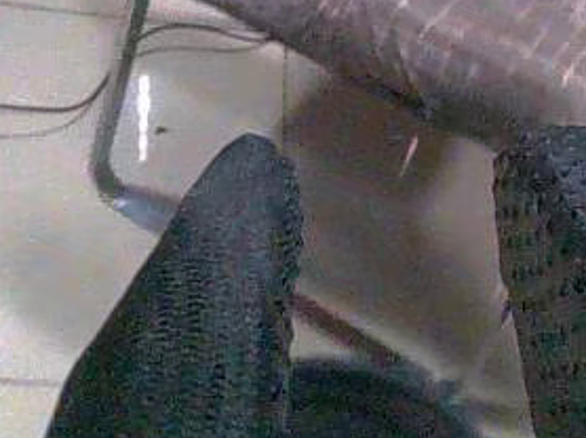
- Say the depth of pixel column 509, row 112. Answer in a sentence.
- The range from the camera to pixel column 509, row 112 is 22.0 inches.
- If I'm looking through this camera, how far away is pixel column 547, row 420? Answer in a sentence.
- Relative to the camera, pixel column 547, row 420 sits at a depth of 3.1 inches.
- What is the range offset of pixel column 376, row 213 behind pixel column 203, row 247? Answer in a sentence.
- Taking pixel column 203, row 247 as the reference, pixel column 376, row 213 is farther away by 34.8 inches.
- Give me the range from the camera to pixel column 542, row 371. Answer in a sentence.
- By my estimate, pixel column 542, row 371 is 3.1 inches from the camera.
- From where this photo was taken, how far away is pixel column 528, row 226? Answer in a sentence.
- The z-distance from the camera to pixel column 528, row 226 is 3.5 inches.
